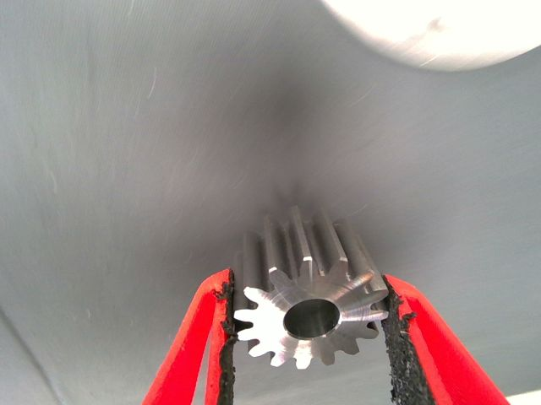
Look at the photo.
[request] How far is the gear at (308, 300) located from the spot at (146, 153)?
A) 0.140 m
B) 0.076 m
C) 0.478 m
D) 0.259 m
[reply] B)
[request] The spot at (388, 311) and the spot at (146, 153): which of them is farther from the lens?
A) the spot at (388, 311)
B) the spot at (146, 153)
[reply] B)
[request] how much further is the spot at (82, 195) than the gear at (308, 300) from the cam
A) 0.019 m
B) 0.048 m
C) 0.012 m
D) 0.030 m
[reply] D)
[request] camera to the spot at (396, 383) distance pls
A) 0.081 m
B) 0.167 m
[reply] A)
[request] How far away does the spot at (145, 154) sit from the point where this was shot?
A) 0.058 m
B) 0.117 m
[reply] B)
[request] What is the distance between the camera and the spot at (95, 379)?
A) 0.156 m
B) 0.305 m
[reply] A)
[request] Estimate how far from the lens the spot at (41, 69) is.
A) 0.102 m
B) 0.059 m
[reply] A)
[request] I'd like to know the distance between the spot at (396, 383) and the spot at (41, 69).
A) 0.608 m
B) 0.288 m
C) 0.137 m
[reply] C)
